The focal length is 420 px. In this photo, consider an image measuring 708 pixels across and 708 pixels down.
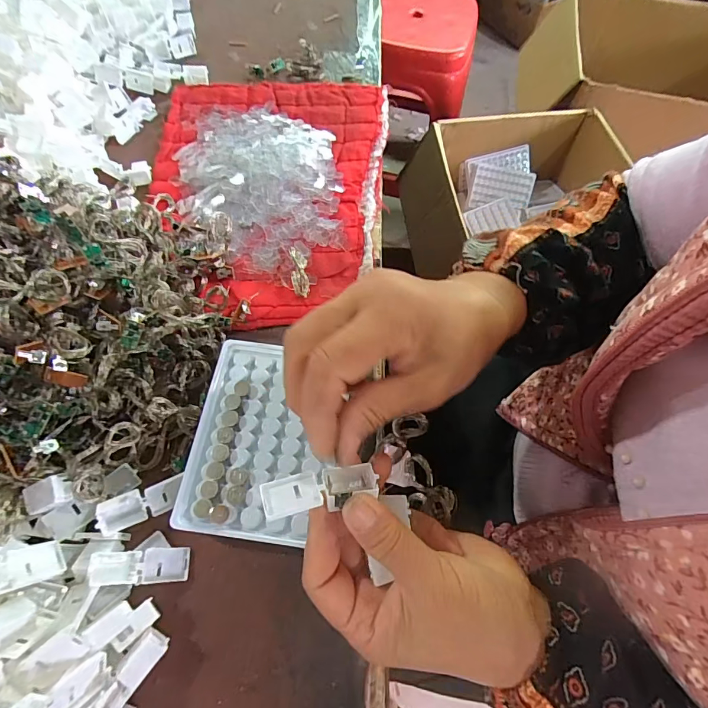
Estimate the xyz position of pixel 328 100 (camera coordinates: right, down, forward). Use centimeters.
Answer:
(-2.8, -27.9, 45.8)

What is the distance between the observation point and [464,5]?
1.00 metres

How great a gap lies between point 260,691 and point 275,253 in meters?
0.31

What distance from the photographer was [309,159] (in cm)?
40.9

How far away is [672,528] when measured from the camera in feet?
0.55

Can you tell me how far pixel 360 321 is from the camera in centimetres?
17.9

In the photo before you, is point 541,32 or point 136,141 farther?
point 541,32

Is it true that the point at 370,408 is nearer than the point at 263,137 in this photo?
Yes

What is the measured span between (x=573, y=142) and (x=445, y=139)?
0.886ft

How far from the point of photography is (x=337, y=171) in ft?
1.34

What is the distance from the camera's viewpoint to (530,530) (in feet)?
1.09

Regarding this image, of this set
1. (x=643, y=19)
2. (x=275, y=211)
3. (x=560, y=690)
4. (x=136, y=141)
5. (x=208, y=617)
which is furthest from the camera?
(x=643, y=19)

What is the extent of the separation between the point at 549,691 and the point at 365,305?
0.19 metres

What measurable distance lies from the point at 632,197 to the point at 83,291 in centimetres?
38.6

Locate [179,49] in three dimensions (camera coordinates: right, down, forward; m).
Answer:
(-0.203, -0.354, 0.483)

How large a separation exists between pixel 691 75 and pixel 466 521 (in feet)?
4.40

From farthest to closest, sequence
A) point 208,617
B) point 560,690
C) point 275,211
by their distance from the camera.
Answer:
1. point 275,211
2. point 208,617
3. point 560,690

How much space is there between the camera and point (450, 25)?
3.158ft

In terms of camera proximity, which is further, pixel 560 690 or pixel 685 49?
pixel 685 49

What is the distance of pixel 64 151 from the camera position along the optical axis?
14.99 inches

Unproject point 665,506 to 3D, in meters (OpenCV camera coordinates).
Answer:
(0.165, 0.081, 0.221)

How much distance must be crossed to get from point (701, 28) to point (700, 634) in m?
1.41

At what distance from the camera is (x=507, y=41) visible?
1.67 m
